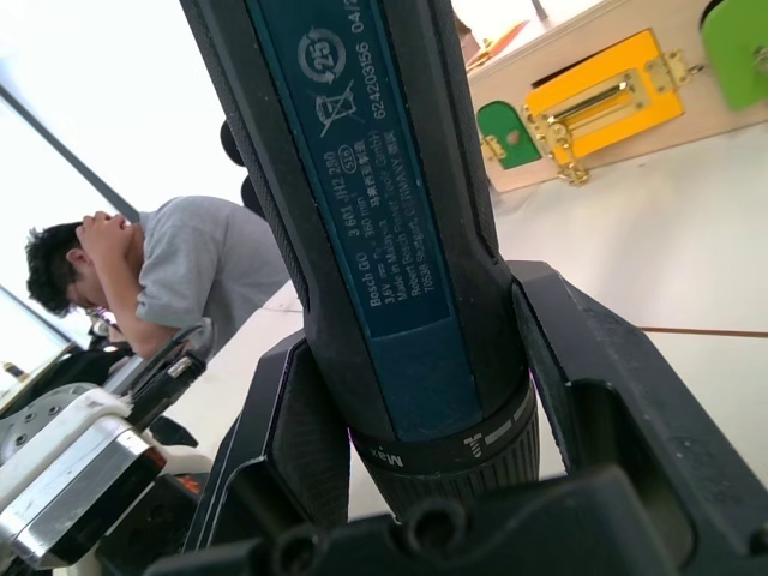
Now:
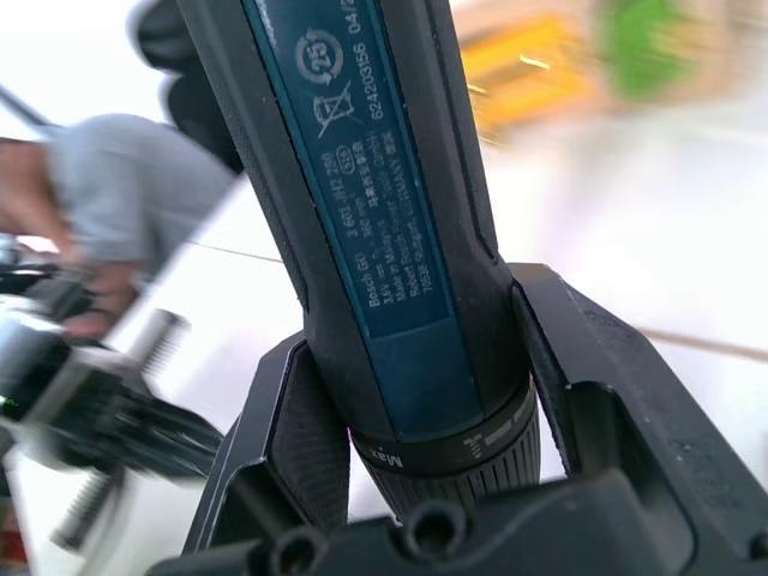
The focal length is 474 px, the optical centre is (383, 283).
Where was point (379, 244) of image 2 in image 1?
moved
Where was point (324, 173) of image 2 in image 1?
moved
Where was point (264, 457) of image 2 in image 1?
on the gripper
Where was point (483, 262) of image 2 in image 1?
on the gripper
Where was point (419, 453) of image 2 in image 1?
on the gripper
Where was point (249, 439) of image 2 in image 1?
on the gripper
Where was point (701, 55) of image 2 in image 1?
out of view
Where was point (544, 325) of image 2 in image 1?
on the gripper
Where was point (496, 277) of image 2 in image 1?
on the gripper
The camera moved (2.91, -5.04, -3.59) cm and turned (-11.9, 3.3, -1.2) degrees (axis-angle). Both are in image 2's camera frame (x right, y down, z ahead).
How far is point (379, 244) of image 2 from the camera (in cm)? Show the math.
Same point in image 1: it moved, so can't triangulate
Depth ≈ 6.3 cm
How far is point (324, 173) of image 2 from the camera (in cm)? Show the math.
Same point in image 1: it moved, so can't triangulate
Depth ≈ 6.0 cm
